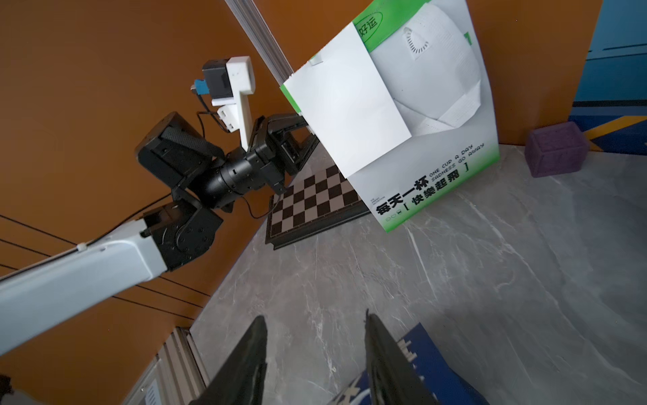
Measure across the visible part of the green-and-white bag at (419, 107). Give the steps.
Physical span ~ 24.0 cm
Edges: (354, 19), (470, 177)
Apparent span = sqrt((470 - 354)**2 + (177 - 19)**2) = 196 px
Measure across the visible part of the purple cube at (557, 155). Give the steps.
Physical span ~ 7.6 cm
Edges: (551, 125), (562, 173)
Apparent span = sqrt((562 - 551)**2 + (173 - 125)**2) = 49 px
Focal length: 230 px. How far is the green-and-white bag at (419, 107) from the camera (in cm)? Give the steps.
Distance from the camera = focal length * physical span / apparent span = 230 * 24.0 / 196 = 28.2 cm
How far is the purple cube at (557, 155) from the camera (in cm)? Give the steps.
Distance from the camera = focal length * physical span / apparent span = 230 * 7.6 / 49 = 35.7 cm
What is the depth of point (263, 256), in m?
0.63
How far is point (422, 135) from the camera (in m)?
0.27
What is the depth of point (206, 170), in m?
0.30
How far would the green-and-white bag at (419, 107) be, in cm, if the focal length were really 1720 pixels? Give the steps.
Distance from the camera = focal length * physical span / apparent span = 1720 * 24.0 / 196 = 210.6 cm
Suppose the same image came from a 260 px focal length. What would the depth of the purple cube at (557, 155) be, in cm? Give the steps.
Distance from the camera = focal length * physical span / apparent span = 260 * 7.6 / 49 = 40.3 cm
